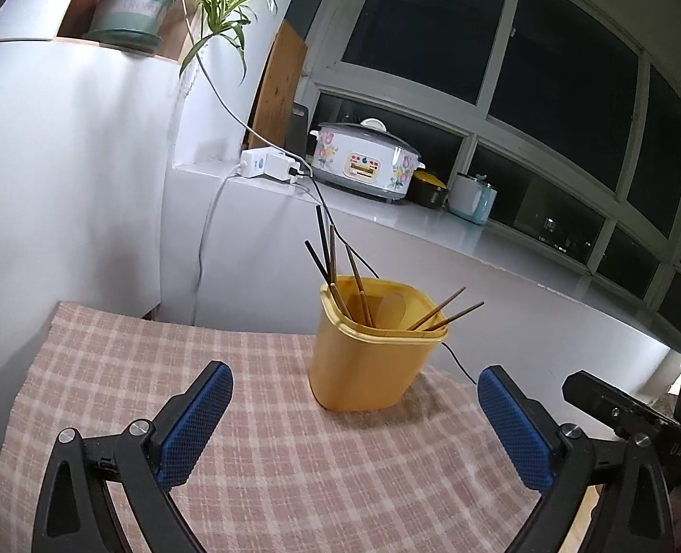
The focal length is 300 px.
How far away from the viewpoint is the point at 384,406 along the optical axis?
36.2cm

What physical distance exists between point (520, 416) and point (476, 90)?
131.3cm

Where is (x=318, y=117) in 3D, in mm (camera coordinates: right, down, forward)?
(-101, -680, 1141)

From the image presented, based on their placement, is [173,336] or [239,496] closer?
[239,496]

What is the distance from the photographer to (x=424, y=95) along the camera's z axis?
39.55 inches

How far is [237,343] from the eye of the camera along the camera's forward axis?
399 millimetres

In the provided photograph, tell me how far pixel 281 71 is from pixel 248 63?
19.9cm

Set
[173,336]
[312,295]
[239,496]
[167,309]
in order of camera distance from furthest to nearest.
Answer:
[167,309], [312,295], [173,336], [239,496]

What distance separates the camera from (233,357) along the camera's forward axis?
374 mm

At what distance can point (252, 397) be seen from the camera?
1.064ft

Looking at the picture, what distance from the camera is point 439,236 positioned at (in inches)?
21.20

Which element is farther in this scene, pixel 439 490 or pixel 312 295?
pixel 312 295

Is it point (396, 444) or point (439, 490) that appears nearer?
point (439, 490)

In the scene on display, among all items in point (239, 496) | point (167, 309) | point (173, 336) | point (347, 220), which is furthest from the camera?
point (167, 309)

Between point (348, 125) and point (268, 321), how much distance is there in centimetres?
49.3

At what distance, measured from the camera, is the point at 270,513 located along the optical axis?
0.663 ft

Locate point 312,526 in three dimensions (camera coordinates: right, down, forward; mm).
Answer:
(-28, 228, 200)

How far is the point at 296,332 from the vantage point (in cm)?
59.2

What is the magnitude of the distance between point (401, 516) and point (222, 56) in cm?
80.7

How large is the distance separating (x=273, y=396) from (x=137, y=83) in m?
0.505

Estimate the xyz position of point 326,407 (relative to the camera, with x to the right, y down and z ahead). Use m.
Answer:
(-0.019, 0.161, 0.341)

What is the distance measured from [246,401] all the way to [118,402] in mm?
157

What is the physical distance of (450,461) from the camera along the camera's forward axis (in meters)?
0.296
